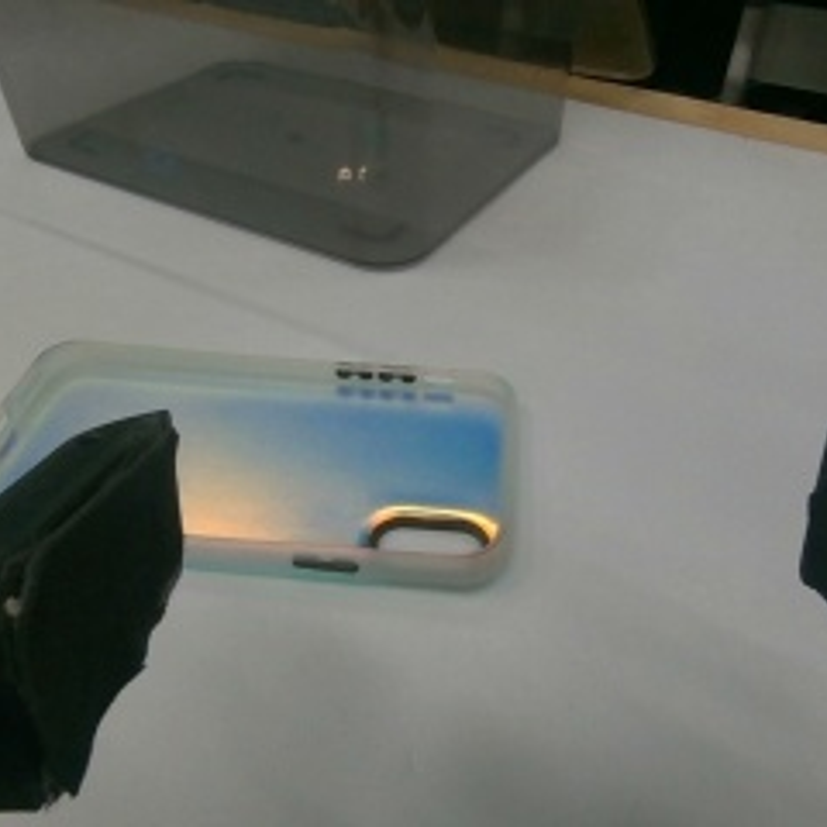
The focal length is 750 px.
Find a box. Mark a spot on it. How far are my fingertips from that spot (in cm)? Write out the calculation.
Where the fingertips would meet: at (474, 456), depth ≈ 11.2 cm
Box: at (329, 122), depth ≈ 25.3 cm
Ahead = object depth − fingertip depth = 25.3 − 11.2 = 14.1 cm
Right of the fingertips ≈ -3.8 cm
Down from the fingertips ≈ -10.5 cm
Straight-line distance = √(ahead² + right² + down²) = √(14.1² + (-3.8)² + (-10.5)²) = 18.0 cm
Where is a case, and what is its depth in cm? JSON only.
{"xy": [342, 456], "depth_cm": 21.2}
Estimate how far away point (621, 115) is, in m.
0.400
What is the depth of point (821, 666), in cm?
16.4
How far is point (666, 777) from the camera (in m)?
0.147
